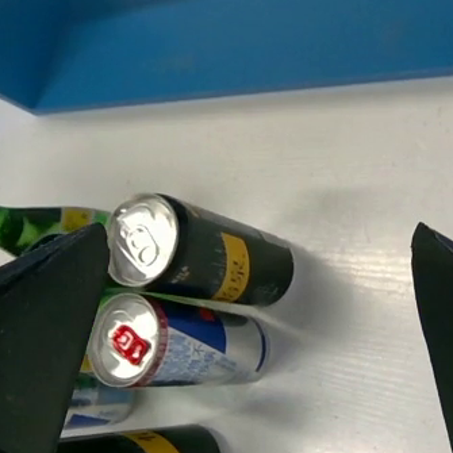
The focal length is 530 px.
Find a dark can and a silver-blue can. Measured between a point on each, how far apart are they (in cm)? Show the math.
Dark can: pixel (212, 257), depth ≈ 31.3 cm
Silver-blue can: pixel (179, 345), depth ≈ 30.4 cm
Offset in the image plane ≈ 5.2 cm
Depth offset = 31.3 − 30.4 = 0.9 cm
Total distance = √(offset in the image plane² + depth offset²) = √(5.2² + 0.9²) = 5.3 cm
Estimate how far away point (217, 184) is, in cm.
46.9
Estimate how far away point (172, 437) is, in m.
0.361
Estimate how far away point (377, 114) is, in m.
0.418
